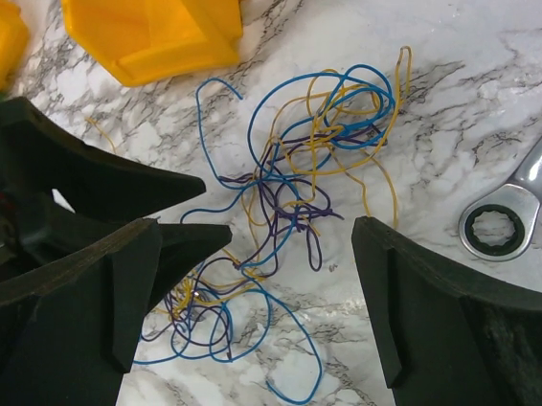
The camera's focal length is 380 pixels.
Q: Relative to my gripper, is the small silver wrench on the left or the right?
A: right
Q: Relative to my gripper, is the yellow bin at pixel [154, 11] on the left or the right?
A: left
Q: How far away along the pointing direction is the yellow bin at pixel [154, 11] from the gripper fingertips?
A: 250 mm
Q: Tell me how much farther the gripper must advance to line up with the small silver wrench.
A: 37 mm
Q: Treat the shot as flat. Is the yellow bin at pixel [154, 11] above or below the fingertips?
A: above
